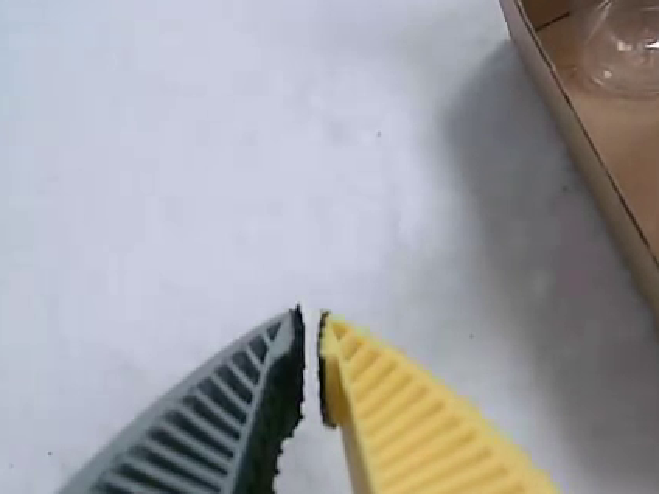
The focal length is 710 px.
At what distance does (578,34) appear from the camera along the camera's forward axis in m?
0.224

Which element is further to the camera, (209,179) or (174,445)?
(209,179)

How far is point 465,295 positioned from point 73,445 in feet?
0.446

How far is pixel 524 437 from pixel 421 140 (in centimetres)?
9.7

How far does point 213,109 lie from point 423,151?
87 mm

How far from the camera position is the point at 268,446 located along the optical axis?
108 millimetres

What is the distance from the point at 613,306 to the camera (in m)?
0.190

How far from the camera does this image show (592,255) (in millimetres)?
197

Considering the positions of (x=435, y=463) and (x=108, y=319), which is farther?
(x=108, y=319)

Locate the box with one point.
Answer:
(630, 213)

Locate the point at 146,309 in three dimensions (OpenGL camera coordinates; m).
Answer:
(-0.062, -0.021, -0.245)

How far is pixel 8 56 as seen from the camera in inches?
12.74

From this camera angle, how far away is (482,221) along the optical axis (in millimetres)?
211

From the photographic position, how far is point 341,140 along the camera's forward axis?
0.792 ft

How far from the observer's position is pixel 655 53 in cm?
21.1

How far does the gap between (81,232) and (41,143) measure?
52 millimetres

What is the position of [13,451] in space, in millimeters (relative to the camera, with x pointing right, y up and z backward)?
(-105, -68, -243)
